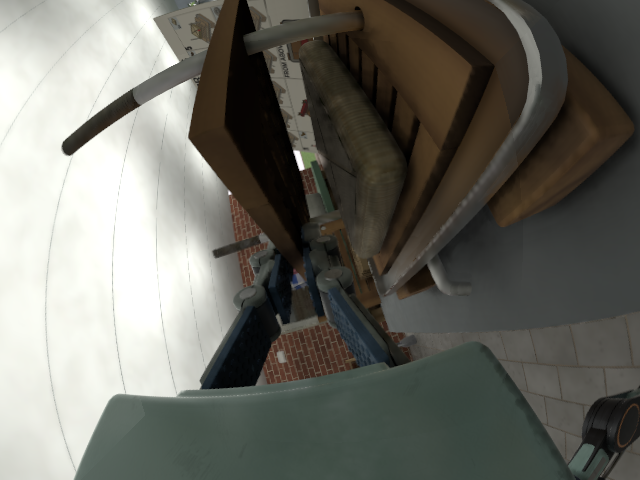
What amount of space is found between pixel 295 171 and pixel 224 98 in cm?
20.3

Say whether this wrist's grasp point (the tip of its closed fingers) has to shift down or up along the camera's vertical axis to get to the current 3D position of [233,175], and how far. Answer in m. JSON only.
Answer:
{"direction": "up", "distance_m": 0.028}

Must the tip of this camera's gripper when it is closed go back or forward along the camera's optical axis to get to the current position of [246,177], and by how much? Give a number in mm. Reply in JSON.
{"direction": "back", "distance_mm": 96}

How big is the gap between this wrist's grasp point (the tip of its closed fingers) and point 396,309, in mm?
425

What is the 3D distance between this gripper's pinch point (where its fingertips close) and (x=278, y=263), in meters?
0.035

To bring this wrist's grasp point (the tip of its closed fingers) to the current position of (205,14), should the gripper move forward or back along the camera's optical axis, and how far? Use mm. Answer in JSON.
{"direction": "forward", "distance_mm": 85}

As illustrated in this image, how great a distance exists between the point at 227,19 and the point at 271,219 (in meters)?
0.097

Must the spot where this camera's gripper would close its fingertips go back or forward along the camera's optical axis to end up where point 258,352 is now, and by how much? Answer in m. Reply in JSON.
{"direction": "back", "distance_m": 0.070}

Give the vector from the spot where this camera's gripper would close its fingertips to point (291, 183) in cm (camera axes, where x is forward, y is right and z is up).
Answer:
(2.5, -0.7, 5.2)

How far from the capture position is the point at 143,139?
232.1 centimetres

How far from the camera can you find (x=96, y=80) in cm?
146.6

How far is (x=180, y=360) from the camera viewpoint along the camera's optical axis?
200.1 centimetres

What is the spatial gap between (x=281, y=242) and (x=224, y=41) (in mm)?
94

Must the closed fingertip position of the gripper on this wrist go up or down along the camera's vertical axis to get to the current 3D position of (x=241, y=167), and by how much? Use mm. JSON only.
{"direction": "up", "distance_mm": 30}

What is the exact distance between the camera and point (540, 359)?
0.839 metres

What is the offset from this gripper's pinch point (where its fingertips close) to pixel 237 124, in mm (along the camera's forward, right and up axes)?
(-105, -8, 41)

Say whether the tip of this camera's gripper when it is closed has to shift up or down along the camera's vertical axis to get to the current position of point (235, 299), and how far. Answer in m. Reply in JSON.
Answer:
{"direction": "down", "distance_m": 0.017}

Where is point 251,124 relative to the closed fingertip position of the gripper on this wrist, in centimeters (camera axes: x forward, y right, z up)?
(-8.6, -1.0, 5.0)

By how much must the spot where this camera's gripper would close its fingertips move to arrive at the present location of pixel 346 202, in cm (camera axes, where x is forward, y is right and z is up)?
(2.0, 3.4, 3.7)

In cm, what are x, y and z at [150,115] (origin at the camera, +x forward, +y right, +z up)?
(252.3, -215.3, 158.1)
